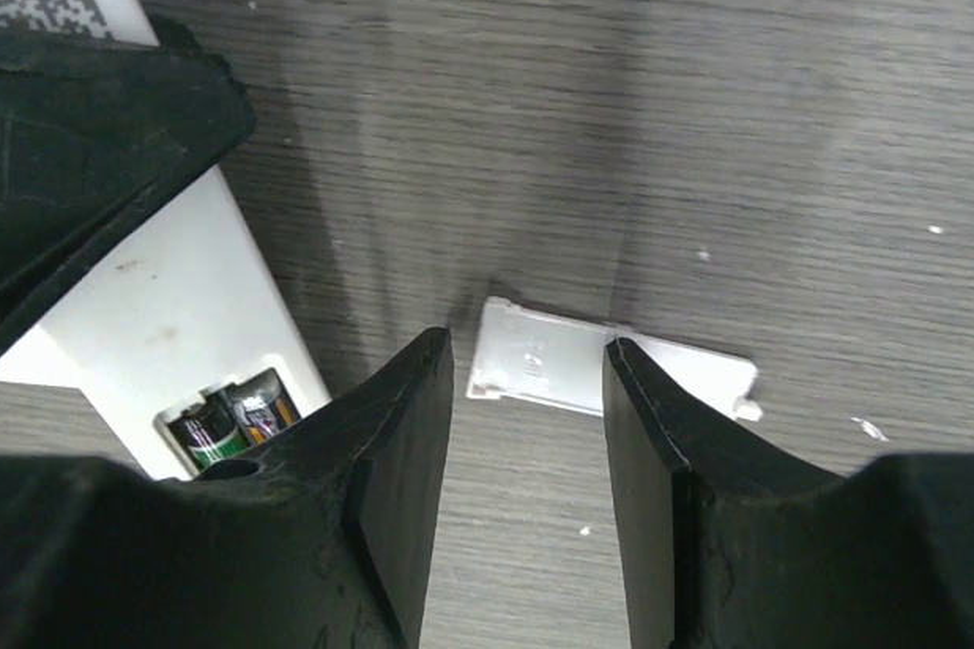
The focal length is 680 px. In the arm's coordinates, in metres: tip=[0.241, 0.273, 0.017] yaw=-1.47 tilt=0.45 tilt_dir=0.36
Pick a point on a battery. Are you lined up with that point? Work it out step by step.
Battery: at (259, 404)
Going straight down, the gripper lands at: (528, 338)
Gap right in the picture ~ -0.053 m
Gap up in the picture ~ -0.007 m
Picture right, in the arm's axes = (cos(yaw), sin(yaw)) = (cos(-1.47), sin(-1.47)) = (0.101, -0.995)
Picture up, in the arm's axes = (-sin(yaw), cos(yaw)) = (0.995, 0.101)
Move = gap right * picture right + gap up * picture up = -0.053 * (0.101, -0.995) + (-0.007) * (0.995, 0.101) = (-0.012, 0.052) m
Target = tip + move = (0.241, 0.273) + (-0.012, 0.052) = (0.229, 0.325) m
Distance to move = sqrt((-0.012)**2 + 0.052**2) = 0.053 m
Lined up (within 0.02 m)? 0.053 >= 0.02, so no
